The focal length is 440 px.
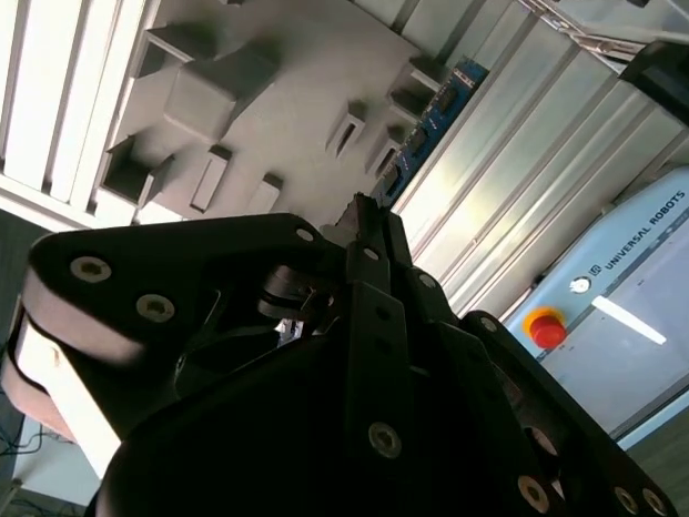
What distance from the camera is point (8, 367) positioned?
0.09m

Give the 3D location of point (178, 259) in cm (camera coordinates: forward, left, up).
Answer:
(8.7, 3.3, 0.0)

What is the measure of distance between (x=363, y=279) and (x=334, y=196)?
269mm

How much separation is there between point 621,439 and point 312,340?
561mm

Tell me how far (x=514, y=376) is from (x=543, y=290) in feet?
1.00

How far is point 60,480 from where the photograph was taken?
6.168 feet

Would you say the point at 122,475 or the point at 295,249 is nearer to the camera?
the point at 122,475

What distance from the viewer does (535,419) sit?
104 mm

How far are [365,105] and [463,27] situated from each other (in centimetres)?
8.7

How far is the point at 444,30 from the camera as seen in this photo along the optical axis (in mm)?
310

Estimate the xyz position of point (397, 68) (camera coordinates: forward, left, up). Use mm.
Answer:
(318, -39, 138)

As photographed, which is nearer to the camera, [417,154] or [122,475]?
[122,475]

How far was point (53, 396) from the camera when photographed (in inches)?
3.06

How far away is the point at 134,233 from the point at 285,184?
0.29 m

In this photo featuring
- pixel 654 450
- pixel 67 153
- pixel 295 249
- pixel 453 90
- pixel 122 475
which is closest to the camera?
pixel 122 475

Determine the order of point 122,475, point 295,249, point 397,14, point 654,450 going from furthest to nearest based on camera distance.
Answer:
point 654,450, point 397,14, point 295,249, point 122,475

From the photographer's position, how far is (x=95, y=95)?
338 mm

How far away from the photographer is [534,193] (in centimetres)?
37.3

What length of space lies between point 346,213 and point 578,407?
9.5 cm

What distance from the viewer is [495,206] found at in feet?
1.25

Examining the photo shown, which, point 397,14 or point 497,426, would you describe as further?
point 397,14

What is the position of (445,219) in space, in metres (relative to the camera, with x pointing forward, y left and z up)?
(0.388, -0.089, 0.035)

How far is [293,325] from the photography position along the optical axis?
0.377 feet
